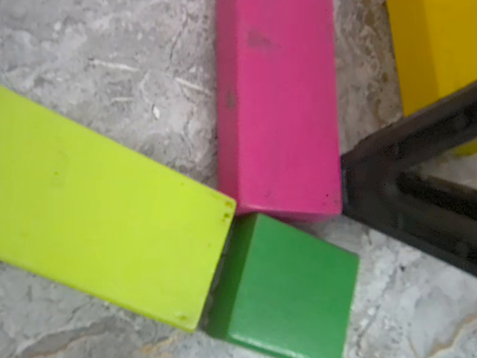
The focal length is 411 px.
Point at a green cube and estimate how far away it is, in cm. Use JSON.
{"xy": [279, 285], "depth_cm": 9.3}
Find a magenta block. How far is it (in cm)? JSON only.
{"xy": [277, 89], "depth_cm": 9.9}
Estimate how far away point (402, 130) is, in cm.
9.3
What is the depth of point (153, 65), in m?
0.10
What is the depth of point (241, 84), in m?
0.10
